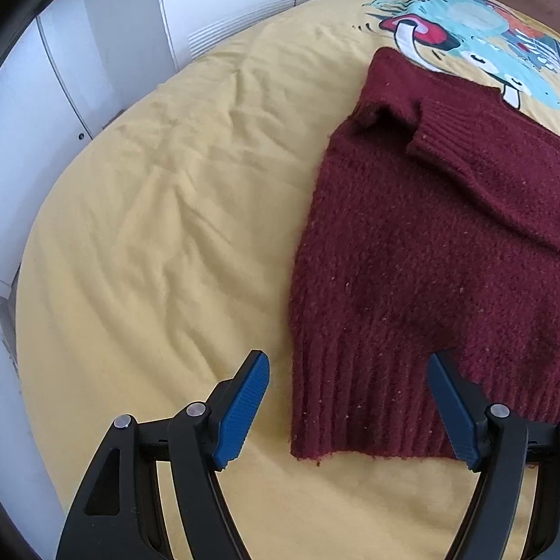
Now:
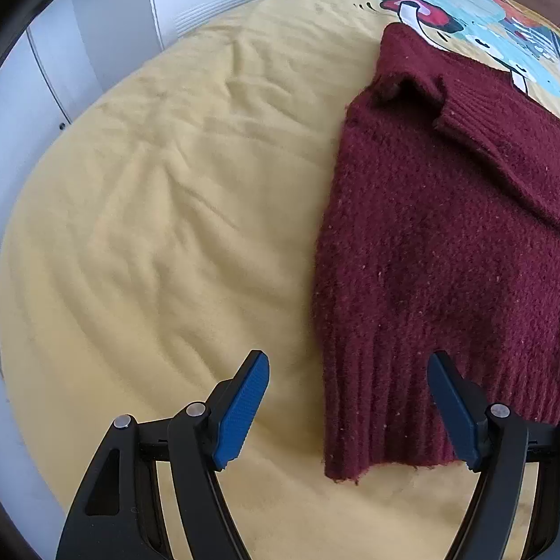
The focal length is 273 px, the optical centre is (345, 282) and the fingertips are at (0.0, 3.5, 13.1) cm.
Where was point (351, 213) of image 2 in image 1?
[323, 232]
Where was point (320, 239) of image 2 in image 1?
[296, 255]
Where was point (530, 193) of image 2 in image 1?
[502, 208]
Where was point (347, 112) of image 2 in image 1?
[330, 140]
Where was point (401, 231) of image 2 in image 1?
[369, 247]
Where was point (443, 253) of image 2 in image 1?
[406, 266]
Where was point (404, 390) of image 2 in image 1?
[365, 385]
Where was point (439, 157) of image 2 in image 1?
[411, 178]
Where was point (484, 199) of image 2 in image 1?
[452, 216]
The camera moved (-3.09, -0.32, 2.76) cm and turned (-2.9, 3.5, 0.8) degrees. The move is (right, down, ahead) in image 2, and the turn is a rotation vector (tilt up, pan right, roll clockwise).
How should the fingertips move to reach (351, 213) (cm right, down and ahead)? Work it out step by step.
Same point in image 1: (323, 232)
Lens distortion: small
Corrected for the turn = (323, 232) rotated by (2.9, -3.5, -0.8) degrees = (305, 218)
Shift in x = 305 − 351 = -46 px
Pixels from centre = 305 − 345 = -40 px
Depth = (focal length × move right − pixels from centre × move ahead) / shift = (273 × (-3.09) − (-40) × 2.76) / (-46) = (-843.57 − (-110.4)) / (-46) = -733.17 / (-46) = 15.9 cm
Right of the camera ≈ 0.3 cm
Down from the camera ≈ -4.2 cm
Offset = (right, down, depth) − fingertips = (0.3, -4.2, 15.9) − (0.0, 3.5, 13.1) = (0.3, -7.7, 2.8) cm
Between the fingers? no
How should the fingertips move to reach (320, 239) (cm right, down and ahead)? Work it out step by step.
Same point in image 1: (296, 255)
Lens distortion: small
Corrected for the turn = (296, 255) rotated by (2.9, -3.5, -0.8) degrees = (278, 241)
Shift in x = 278 − 320 = -42 px
Pixels from centre = 278 − 345 = -67 px
Depth = (focal length × move right − pixels from centre × move ahead) / shift = (273 × (-3.09) − (-67) × 2.76) / (-42) = (-843.57 − (-184.92)) / (-42) = -658.65 / (-42) = 15.7 cm
Right of the camera = (x − centre x) × depth / focal length = (320 − 345) × 15.7 / 273 = -1.4 cm
Down from the camera = (y − centre y) × depth / focal length = (239 − 282) × 15.7 / 273 = -2.5 cm
Offset = (right, down, depth) − fingertips = (-1.4, -2.5, 15.7) − (0.0, 3.5, 13.1) = (-1.4, -6.0, 2.6) cm
Between the fingers? no
